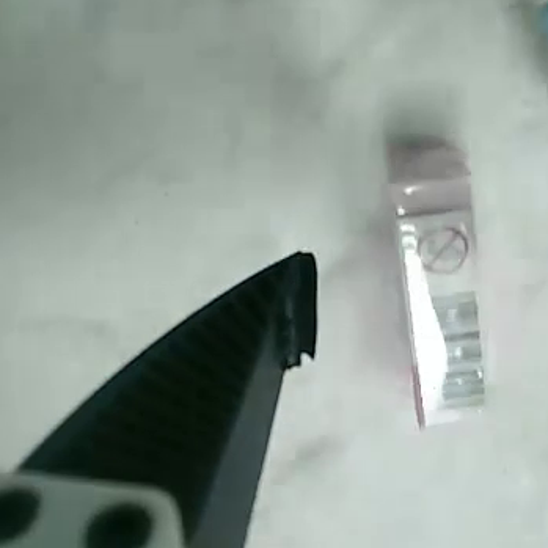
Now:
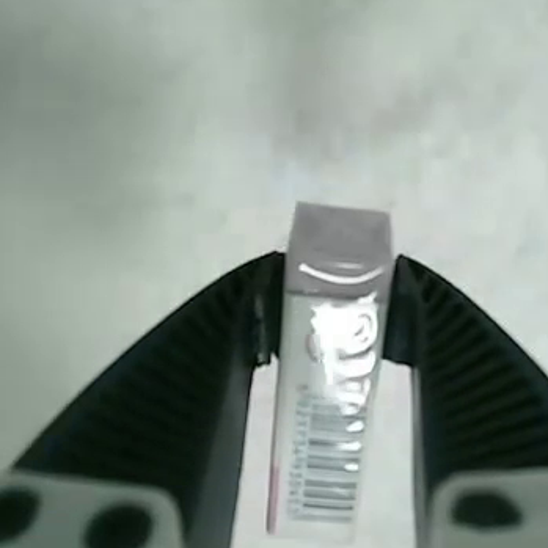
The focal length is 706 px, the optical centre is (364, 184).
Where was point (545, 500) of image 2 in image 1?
on the gripper
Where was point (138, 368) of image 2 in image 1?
on the gripper
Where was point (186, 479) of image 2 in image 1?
on the gripper
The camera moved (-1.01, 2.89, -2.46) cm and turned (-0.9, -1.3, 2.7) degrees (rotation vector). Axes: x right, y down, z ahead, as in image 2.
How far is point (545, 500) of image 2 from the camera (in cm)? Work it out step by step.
In image 1: it moves with the camera, so can't triangulate
Depth by eye ≈ 7.6 cm
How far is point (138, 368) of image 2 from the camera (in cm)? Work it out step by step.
In image 1: it moves with the camera, so can't triangulate
Depth by eye ≈ 10.2 cm
